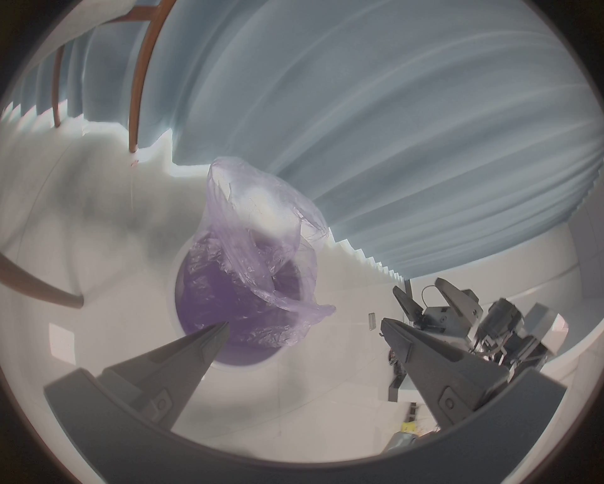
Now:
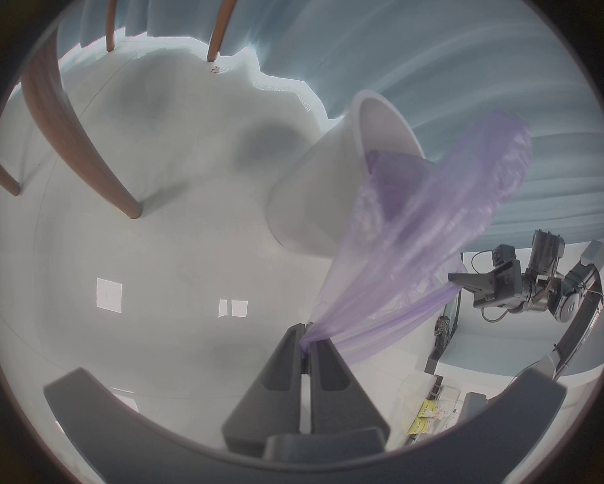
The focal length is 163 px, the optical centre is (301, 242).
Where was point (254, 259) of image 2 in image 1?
[169, 335]
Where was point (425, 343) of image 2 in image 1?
[383, 373]
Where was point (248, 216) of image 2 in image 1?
[164, 300]
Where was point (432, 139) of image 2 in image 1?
[341, 200]
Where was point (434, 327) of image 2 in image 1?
[387, 357]
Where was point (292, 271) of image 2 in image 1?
hidden
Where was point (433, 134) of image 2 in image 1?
[342, 195]
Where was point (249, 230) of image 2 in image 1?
[164, 312]
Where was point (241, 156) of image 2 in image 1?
[156, 249]
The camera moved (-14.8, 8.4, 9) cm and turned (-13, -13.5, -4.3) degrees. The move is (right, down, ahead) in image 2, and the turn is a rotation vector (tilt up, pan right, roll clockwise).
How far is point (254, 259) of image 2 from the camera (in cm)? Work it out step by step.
Match in image 1: (169, 335)
Lens distortion: too large to triangulate
Depth by eye ≈ 28.7 cm
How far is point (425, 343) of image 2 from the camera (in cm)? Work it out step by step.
Match in image 1: (383, 373)
Lens distortion: too large to triangulate
Depth by eye ≈ 89.8 cm
